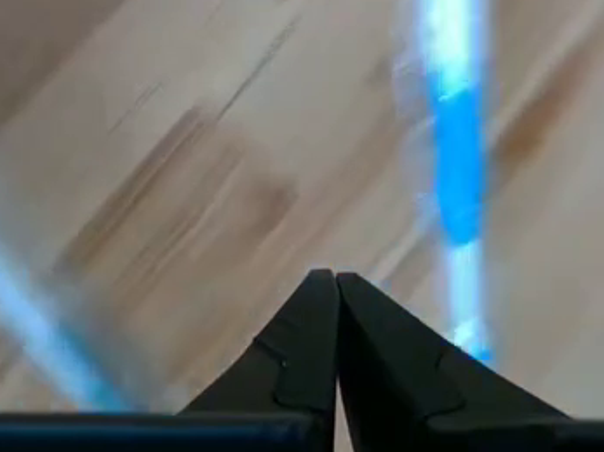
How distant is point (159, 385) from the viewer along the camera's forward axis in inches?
6.44

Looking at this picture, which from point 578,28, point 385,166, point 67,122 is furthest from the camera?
point 578,28

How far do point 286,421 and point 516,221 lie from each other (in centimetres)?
19.3

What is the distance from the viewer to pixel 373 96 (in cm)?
17.6

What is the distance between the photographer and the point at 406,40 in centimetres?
17.7

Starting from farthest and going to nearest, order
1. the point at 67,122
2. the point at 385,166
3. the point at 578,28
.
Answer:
the point at 578,28
the point at 385,166
the point at 67,122

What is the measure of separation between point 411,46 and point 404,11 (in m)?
0.011

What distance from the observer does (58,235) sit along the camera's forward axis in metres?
0.144

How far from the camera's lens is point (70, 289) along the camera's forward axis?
0.148 metres

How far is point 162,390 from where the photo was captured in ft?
0.540

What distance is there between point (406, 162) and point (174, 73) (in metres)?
0.080

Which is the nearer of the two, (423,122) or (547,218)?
(423,122)

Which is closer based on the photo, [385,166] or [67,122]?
[67,122]

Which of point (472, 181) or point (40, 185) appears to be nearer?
point (40, 185)

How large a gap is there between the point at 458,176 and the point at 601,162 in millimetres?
71

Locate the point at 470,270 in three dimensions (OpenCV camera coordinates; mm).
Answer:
(60, 16, 206)

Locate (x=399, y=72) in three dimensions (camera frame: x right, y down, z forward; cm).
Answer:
(3.1, -4.9, 17.8)

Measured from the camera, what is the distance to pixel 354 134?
17.5 centimetres

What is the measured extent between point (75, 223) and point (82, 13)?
5.3 centimetres

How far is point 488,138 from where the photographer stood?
19.8 centimetres

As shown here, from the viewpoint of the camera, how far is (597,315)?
241 mm

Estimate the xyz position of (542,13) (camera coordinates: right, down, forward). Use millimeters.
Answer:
(84, -75, 198)

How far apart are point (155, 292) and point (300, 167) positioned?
0.183ft
